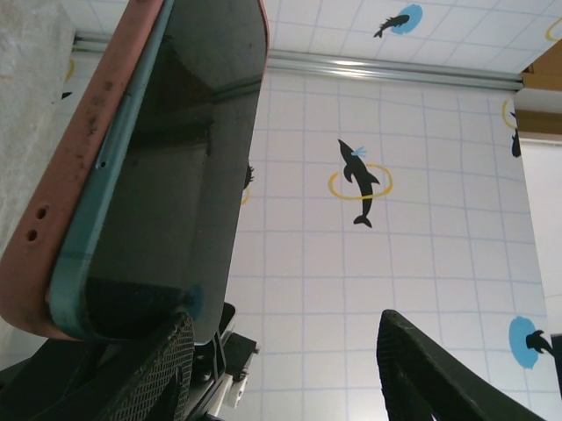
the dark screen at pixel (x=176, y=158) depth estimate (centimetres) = 9.9
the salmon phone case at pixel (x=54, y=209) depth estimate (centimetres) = 7.0
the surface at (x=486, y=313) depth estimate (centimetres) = 66.7
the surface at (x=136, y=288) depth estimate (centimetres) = 8.5
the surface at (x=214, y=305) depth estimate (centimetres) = 13.8
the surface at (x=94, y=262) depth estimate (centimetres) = 6.9
